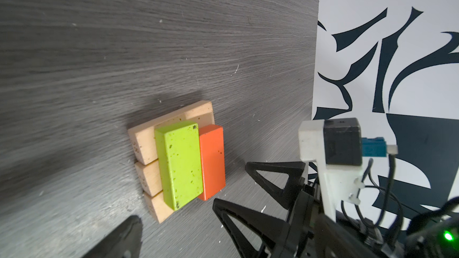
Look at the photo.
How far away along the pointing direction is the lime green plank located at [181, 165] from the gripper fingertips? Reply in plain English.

Estimated 46 millimeters.

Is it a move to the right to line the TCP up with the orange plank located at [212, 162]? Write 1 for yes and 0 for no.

0

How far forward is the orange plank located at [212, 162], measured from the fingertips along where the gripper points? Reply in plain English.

Looks like 67 millimeters.

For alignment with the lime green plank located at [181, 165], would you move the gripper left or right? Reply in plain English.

Left, that's it.

